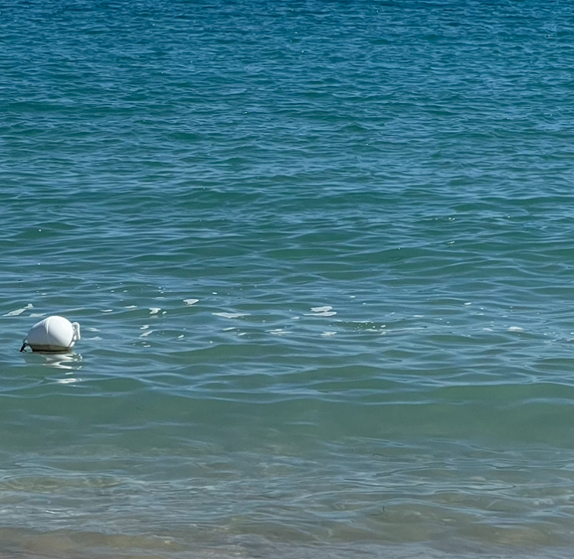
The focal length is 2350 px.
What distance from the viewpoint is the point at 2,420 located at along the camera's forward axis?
1808cm

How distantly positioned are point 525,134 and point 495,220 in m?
9.90

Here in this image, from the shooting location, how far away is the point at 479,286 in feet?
79.8

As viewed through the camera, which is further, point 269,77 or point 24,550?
point 269,77

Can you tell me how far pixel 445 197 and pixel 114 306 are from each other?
9148 millimetres

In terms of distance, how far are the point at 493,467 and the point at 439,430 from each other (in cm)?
121

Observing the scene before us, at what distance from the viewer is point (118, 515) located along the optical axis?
14930 millimetres

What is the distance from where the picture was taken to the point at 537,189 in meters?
31.9

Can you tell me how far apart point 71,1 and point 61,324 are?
157 ft

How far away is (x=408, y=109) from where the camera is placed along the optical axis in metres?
42.1

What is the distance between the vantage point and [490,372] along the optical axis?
1956cm

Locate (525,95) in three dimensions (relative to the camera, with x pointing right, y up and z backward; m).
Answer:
(4.52, 3.49, -44.59)

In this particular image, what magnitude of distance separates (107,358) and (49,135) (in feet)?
59.6

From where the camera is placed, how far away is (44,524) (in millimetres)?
14654

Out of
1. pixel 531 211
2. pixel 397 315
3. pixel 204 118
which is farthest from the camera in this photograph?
pixel 204 118

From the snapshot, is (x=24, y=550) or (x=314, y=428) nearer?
(x=24, y=550)

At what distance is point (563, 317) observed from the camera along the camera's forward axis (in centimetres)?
2233

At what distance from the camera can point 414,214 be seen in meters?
29.4

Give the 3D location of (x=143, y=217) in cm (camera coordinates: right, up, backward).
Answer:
(-178, 78, -2927)

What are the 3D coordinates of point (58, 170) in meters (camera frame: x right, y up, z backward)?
(-3.30, 1.57, -33.95)

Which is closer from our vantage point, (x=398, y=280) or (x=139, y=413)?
(x=139, y=413)

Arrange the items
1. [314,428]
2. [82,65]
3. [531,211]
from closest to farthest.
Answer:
[314,428] < [531,211] < [82,65]

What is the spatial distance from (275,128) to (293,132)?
0.48 m
